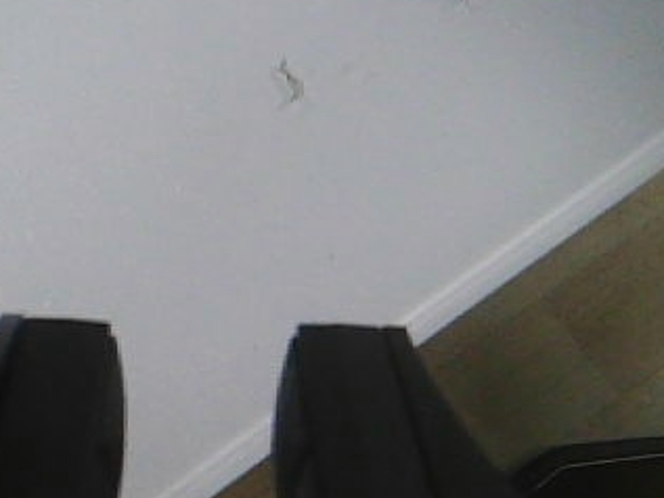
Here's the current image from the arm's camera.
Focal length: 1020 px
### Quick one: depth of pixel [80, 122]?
Maybe 35.8 centimeters.

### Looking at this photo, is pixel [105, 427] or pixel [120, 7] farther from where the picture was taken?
I'd go with pixel [120, 7].

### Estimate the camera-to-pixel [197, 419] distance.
I'd say 33.1 centimeters.

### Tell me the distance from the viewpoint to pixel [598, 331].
The camera is 111.6 centimeters from pixel [598, 331].

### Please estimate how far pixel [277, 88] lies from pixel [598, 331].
My estimate is 81.5 centimeters.

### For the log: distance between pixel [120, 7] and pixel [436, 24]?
About 11.7 centimeters, straight-line.

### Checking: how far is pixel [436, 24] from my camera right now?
About 37.9 centimeters from the camera.

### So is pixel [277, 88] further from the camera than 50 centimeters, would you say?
nope

